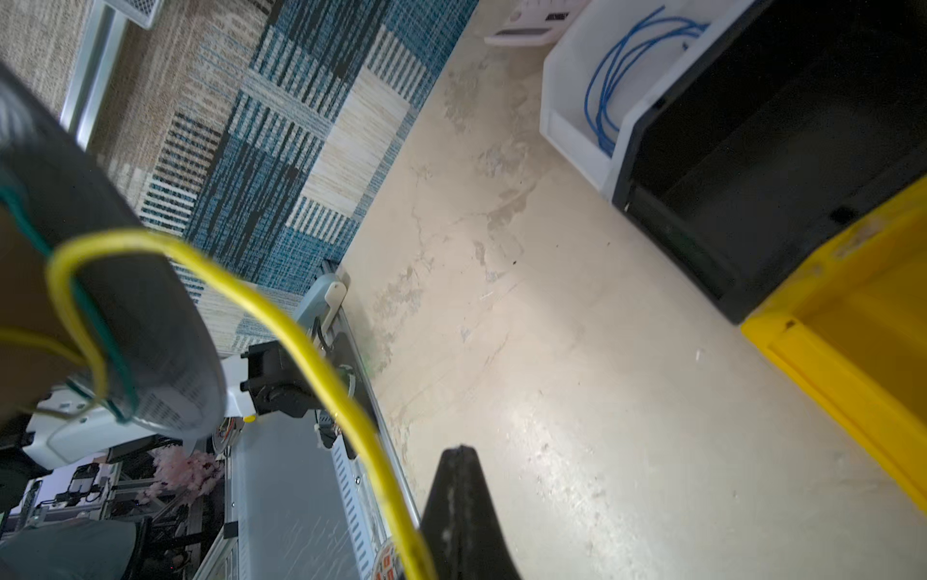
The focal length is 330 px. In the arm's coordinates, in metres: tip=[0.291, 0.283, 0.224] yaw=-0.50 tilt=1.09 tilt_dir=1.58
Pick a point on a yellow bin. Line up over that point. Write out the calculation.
Yellow bin: at (838, 327)
Going straight down, the gripper lands at: (651, 452)
Gap right in the picture ≈ 0.113 m
Gap up in the picture ≈ 0.063 m
Picture right, in the arm's axes = (cos(yaw), sin(yaw)) = (cos(-0.50), sin(-0.50)) = (0.878, -0.479)
Picture up, in the arm's axes = (-sin(yaw), cos(yaw)) = (0.479, 0.878)
Move = gap right · picture right + gap up · picture up = 0.113 · (0.878, -0.479) + 0.063 · (0.479, 0.878) = (0.129, 0.001) m
Goal = tip + move = (0.291, 0.283) + (0.129, 0.001) = (0.420, 0.284) m
Length of the move = √(0.129² + 0.001²) = 0.129 m
Lined up before the move (within 0.02 m)? 0.129 ≥ 0.02, so no
